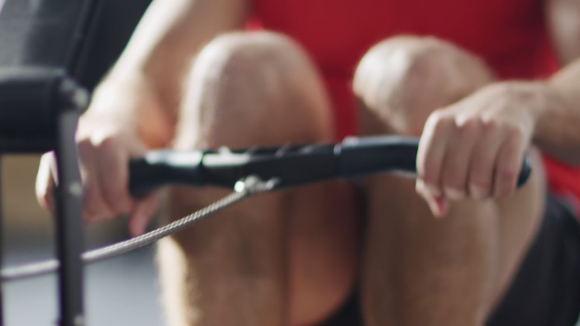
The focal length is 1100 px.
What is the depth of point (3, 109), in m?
0.97
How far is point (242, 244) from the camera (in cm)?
131.0
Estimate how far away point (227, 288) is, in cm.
129.6
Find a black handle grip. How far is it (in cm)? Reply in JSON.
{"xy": [280, 164], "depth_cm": 113.7}
